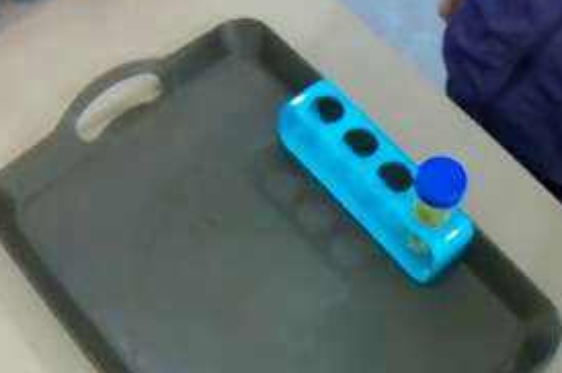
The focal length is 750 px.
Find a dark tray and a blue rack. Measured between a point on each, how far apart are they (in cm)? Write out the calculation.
Dark tray: at (277, 353), depth ≈ 54.1 cm
Blue rack: at (337, 142), depth ≈ 54.5 cm
Offset across the image ≈ 16.1 cm
Depth offset = 54.5 − 54.1 = 0.4 cm
Total distance = √(offset across the image² + depth offset²) = √(16.1² + 0.4²) = 16.1 cm
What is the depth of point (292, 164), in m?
0.598
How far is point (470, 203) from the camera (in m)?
0.609
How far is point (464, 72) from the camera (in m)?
0.710
